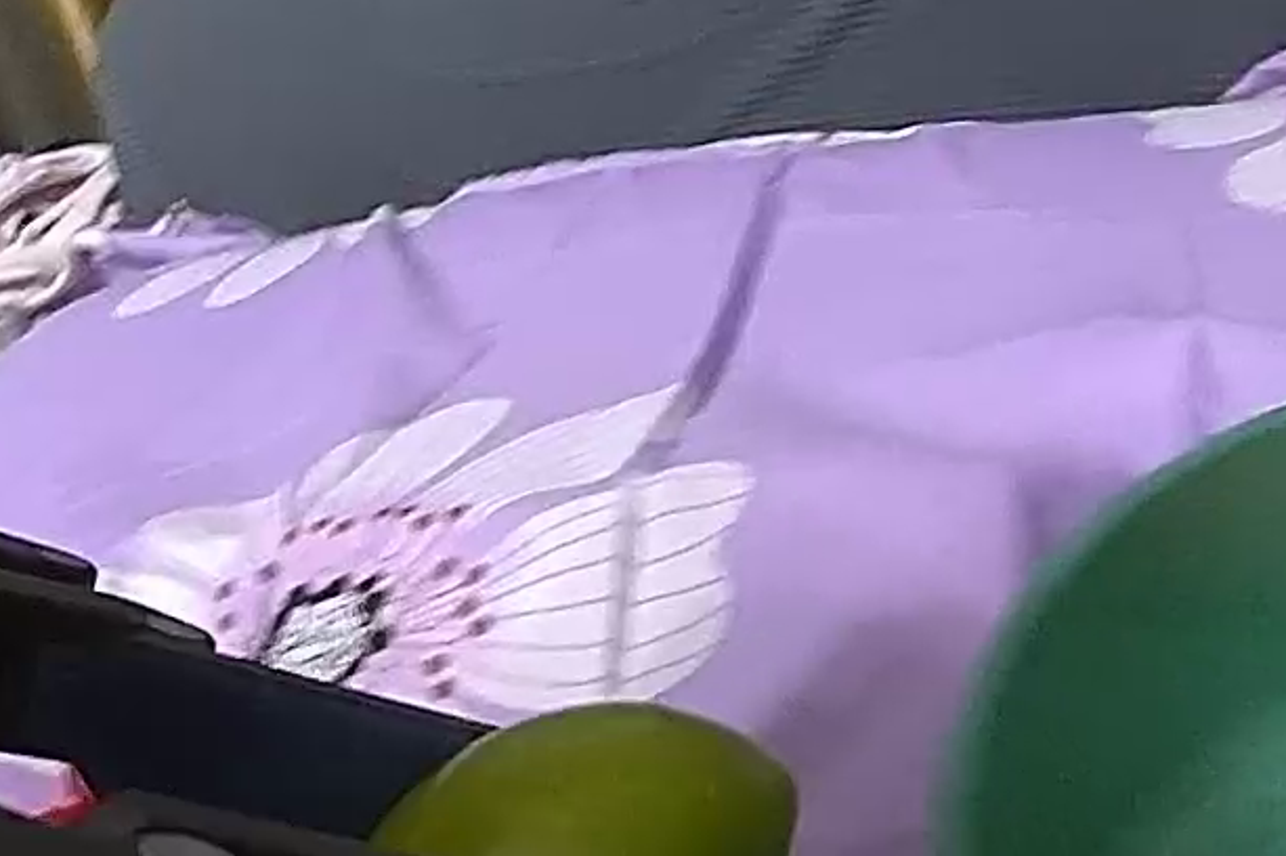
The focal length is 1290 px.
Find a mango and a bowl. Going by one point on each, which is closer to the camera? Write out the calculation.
Mango: pixel (598, 815), depth ≈ 11.4 cm
Bowl: pixel (1060, 615), depth ≈ 18.6 cm
Depths: 11.4 < 18.6
Closer to the camera: mango
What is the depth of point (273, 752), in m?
0.136
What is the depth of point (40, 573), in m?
0.146
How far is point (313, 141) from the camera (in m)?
0.742
